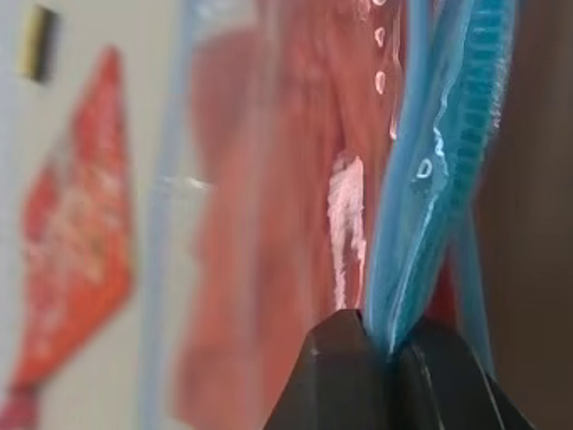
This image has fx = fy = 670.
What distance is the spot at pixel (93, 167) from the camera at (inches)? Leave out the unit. 18.5
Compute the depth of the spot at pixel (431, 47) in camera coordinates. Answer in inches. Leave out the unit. 3.6
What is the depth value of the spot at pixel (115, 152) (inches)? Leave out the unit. 17.3
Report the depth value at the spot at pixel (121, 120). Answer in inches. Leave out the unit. 17.1
